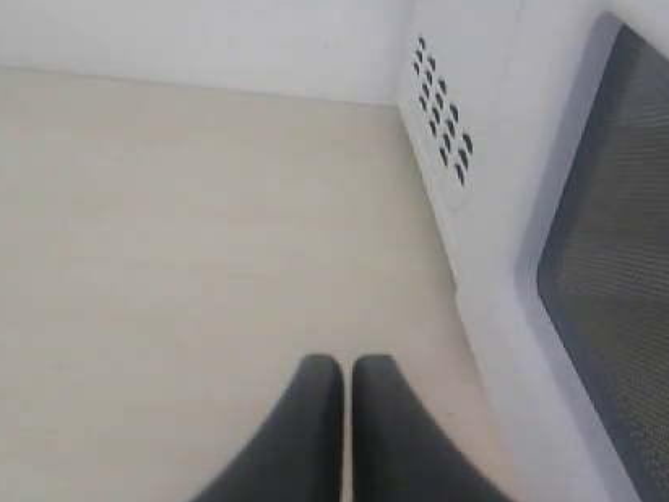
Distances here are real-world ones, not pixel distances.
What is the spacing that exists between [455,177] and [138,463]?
0.787 ft

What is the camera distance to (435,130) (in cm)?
51.8

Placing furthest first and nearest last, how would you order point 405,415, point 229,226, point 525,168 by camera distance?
point 229,226 > point 525,168 > point 405,415

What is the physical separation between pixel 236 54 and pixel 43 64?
155mm

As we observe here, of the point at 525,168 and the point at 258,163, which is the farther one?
the point at 258,163

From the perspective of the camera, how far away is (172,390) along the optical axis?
379mm

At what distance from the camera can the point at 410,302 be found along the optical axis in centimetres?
45.8

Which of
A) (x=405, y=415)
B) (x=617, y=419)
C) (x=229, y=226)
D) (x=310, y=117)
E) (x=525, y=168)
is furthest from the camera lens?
(x=310, y=117)

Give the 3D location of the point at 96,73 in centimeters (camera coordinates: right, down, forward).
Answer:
(-19.3, -14.4, 65.4)

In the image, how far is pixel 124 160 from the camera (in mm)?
556

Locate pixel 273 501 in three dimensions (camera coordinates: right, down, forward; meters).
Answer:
(-0.006, 0.023, 0.075)

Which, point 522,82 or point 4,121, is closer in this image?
point 522,82

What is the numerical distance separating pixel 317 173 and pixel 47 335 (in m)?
0.237

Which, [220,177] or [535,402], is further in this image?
[220,177]

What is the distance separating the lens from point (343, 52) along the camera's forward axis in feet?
2.126

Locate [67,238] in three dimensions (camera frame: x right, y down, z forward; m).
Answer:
(-0.156, -0.008, 0.472)

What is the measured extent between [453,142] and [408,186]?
104 millimetres

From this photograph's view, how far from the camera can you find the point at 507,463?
1.194ft

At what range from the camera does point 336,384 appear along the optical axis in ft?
0.341

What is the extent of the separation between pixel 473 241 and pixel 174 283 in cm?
16.6

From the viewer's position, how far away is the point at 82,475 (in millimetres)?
334

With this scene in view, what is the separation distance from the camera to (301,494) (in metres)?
0.076

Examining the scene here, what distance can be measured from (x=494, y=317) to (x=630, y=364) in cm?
11.7
